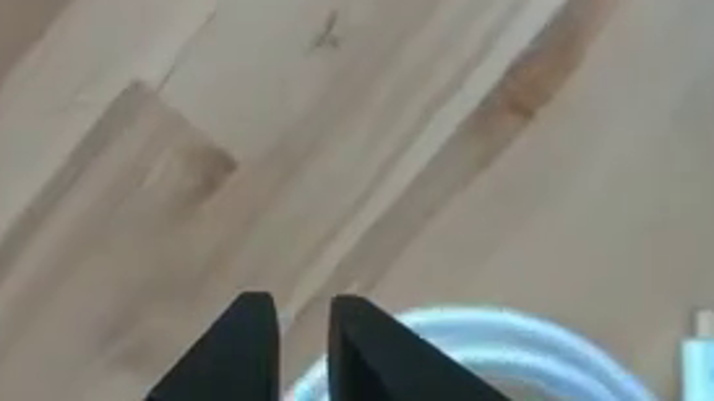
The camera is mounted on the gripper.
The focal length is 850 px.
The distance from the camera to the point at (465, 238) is 280 mm.
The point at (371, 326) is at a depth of 93 mm.
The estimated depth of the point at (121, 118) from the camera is 264 mm.
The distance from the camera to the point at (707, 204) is 289 mm.
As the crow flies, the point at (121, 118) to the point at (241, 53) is 44 mm.
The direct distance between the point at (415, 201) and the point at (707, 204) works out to 92 mm.
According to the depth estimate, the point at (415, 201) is 277 mm from the camera.
